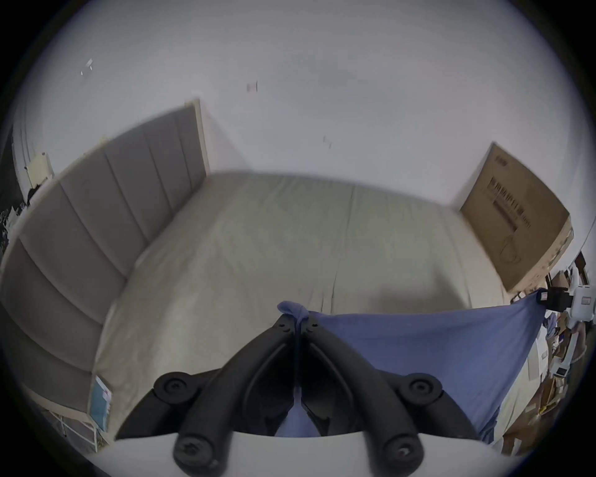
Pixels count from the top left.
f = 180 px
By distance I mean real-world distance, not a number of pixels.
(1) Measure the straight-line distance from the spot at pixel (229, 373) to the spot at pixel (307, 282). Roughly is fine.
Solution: 37 centimetres
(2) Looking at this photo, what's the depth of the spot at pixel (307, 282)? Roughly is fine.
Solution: 41 centimetres
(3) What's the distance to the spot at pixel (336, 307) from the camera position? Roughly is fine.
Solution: 37 centimetres
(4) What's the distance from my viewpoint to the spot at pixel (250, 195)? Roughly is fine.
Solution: 64 centimetres
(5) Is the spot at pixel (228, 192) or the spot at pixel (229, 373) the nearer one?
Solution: the spot at pixel (229, 373)
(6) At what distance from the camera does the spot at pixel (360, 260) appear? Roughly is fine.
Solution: 47 centimetres
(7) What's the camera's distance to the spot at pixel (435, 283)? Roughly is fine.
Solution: 42 centimetres
